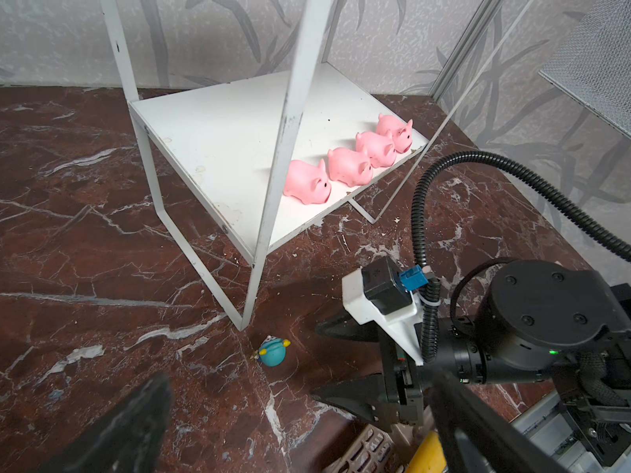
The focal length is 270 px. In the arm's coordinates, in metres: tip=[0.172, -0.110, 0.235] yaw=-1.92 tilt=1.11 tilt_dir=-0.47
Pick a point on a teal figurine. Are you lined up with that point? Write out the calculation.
Teal figurine: pixel (271, 353)
Spot straight below the gripper: (243, 426)
Error right in the image ≈ 0.019 m
Error up in the image ≈ 0.058 m
Image right, in the arm's axes = (cos(yaw), sin(yaw)) = (cos(-1.92), sin(-1.92)) = (-0.342, -0.940)
Image up, in the arm's axes = (-sin(yaw), cos(yaw)) = (0.940, -0.342)
Move = error right × image right + error up × image up = 0.019 × (-0.342, -0.940) + 0.058 × (0.940, -0.342) = (0.048, -0.038) m
New position = tip + move = (0.172, -0.110) + (0.048, -0.038) = (0.220, -0.148) m
Distance to move = √(0.048² + (-0.038)²) = 0.061 m
Lined up (within 0.02 m)? 0.061 ≥ 0.02, so no
